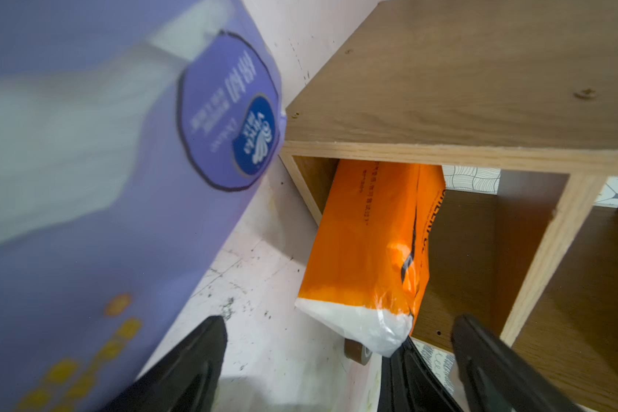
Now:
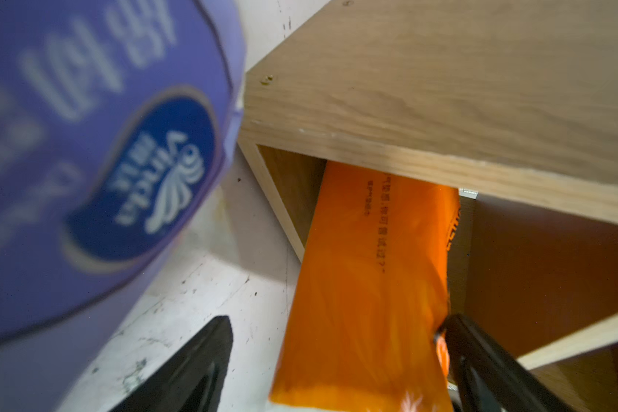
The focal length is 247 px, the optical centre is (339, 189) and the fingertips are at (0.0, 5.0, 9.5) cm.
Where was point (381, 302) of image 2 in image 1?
[363, 242]
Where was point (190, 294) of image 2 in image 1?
[256, 260]
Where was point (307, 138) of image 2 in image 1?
[321, 146]
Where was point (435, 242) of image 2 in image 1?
[403, 205]
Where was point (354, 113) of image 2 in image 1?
[348, 127]
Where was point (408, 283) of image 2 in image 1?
[382, 230]
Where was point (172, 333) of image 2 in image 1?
[247, 284]
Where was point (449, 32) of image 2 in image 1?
[415, 64]
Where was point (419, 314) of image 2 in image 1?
[386, 248]
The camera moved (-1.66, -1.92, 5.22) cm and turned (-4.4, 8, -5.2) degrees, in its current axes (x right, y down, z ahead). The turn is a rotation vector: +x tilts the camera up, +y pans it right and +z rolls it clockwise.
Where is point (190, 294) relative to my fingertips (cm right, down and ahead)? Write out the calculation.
Same point in image 1: (256, 260)
Lens distortion: small
Corrected for the turn = (256, 260) rotated by (4.4, -8, 5.2) degrees = (212, 234)
Shift in y = 234 - 294 = -60 px
Pixels from centre = 234 - 189 = 45 px
Depth = (focal length × move down - pixels from centre × move ahead) / shift = (247 × (-1.92) - 45 × 5.22) / (-60) = (-474.24 - 234.9) / (-60) = -709.14 / (-60) = 11.8 cm
Right of the camera ≈ -7.1 cm
Down from the camera ≈ 4.7 cm
Offset = (right, down, depth) - fingertips = (-7.1, 4.7, 11.8) - (0.0, 5.0, 9.5) = (-7.1, -0.3, 2.3) cm
Is that point where the fingertips would close? no
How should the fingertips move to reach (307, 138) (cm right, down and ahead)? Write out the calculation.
Same point in image 1: (321, 146)
Lens distortion: small
Corrected for the turn = (321, 146) rotated by (4.4, -8, 5.2) degrees = (290, 122)
Shift in x = 290 - 307 = -17 px
Pixels from centre = 290 - 339 = -49 px
Depth = (focal length × move right - pixels from centre × move ahead) / shift = (247 × (-1.66) - (-49) × 5.22) / (-17) = (-410.02 - (-255.78)) / (-17) = -154.24 / (-17) = 9.1 cm
Right of the camera ≈ -1.2 cm
Down from the camera ≈ -1.7 cm
Offset = (right, down, depth) - fingertips = (-1.2, -1.7, 9.1) - (0.0, 5.0, 9.5) = (-1.2, -6.7, -0.4) cm
Is that point where the fingertips would close? no
